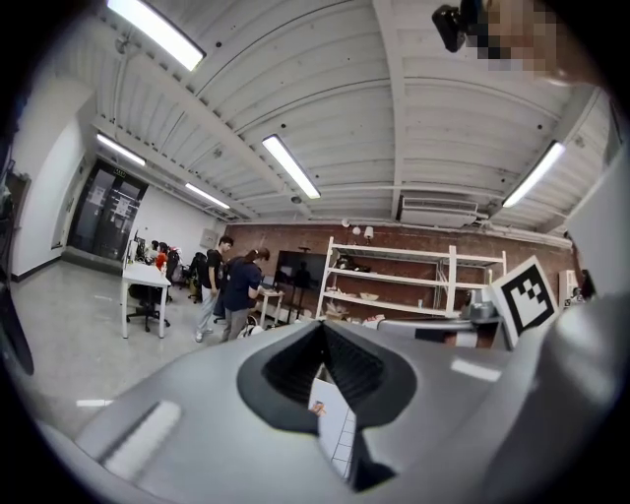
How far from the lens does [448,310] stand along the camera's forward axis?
157.8 centimetres

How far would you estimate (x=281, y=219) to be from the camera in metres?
4.021

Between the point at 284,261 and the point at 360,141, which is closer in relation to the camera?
the point at 360,141

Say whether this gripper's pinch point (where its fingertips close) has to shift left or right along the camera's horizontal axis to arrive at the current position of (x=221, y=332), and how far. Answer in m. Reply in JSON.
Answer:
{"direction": "left", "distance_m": 1.548}

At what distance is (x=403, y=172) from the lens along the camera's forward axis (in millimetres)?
1820

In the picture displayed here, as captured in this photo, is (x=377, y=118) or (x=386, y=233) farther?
(x=386, y=233)

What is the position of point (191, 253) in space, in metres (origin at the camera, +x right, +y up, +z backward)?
(-4.027, -0.090, -3.952)

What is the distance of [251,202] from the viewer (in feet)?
12.453

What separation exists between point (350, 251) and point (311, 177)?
4.905 feet

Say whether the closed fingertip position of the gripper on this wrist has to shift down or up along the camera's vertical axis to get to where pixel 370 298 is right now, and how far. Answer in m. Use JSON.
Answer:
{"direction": "down", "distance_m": 0.700}

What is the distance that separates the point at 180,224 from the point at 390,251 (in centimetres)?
538.6

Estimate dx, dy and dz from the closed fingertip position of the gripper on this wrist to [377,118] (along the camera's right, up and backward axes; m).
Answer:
(0.624, 1.429, -1.065)

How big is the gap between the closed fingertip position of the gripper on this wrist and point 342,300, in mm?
2927

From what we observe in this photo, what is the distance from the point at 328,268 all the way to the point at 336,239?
987 mm

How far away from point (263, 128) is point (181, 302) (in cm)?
369.3

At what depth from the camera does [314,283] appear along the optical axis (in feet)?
9.041

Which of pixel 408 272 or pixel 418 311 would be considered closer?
pixel 418 311

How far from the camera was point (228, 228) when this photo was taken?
16.372 ft

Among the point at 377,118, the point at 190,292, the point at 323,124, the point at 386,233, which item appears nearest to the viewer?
the point at 377,118

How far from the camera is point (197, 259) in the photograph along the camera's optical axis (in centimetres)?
333.0

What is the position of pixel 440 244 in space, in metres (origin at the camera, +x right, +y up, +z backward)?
(2.391, 0.117, -2.382)

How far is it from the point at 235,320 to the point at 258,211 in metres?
3.532

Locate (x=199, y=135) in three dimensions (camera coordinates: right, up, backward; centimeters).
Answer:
(-181.2, 178.7, -158.0)

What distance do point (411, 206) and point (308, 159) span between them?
1.773 meters

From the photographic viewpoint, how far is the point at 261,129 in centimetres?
153.9

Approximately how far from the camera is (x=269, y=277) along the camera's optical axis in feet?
10.674

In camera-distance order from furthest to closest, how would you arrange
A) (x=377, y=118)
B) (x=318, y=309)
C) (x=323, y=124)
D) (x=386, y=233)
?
(x=386, y=233) → (x=318, y=309) → (x=323, y=124) → (x=377, y=118)
